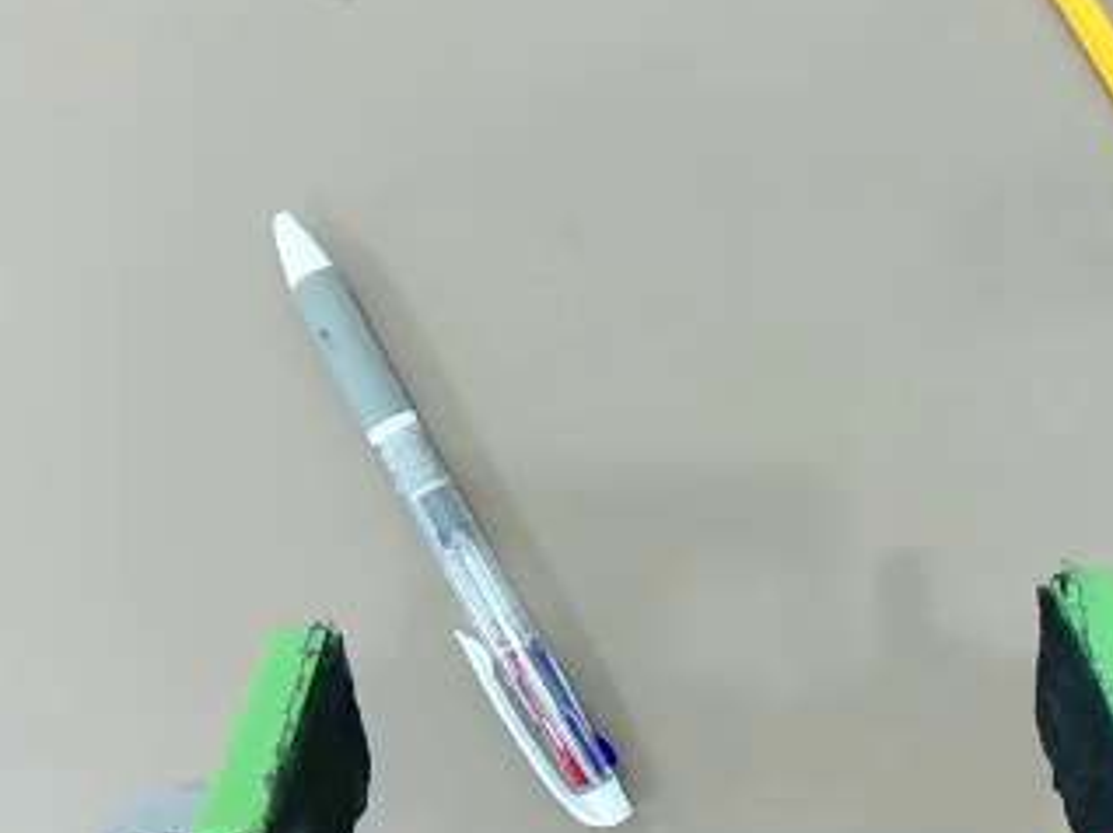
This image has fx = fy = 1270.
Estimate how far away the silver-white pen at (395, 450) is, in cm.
26.3
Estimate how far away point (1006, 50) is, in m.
0.25
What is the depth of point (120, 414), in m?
0.27
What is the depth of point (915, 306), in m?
0.25
